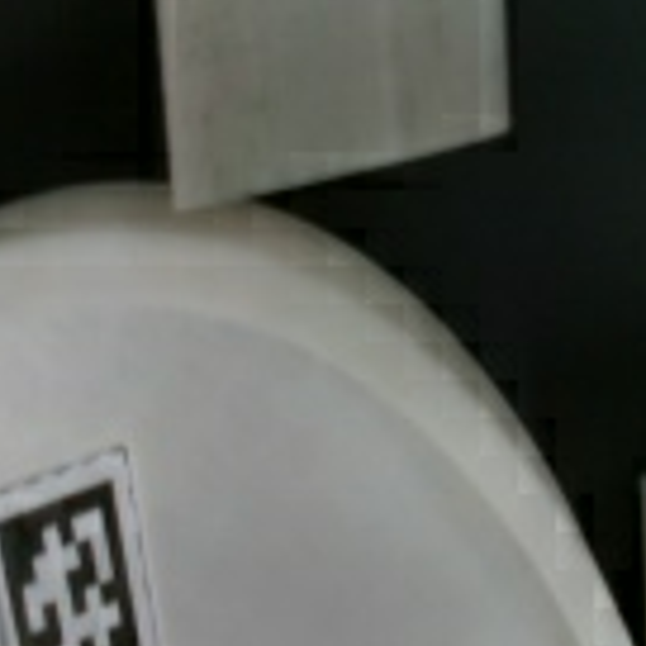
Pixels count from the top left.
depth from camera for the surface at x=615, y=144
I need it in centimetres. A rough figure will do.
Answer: 12cm from the camera.
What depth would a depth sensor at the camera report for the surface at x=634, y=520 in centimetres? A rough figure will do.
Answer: Around 14cm.
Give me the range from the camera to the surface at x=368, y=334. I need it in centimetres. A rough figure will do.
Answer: Somewhere near 11cm.
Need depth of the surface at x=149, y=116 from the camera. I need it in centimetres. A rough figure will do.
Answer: About 12cm.
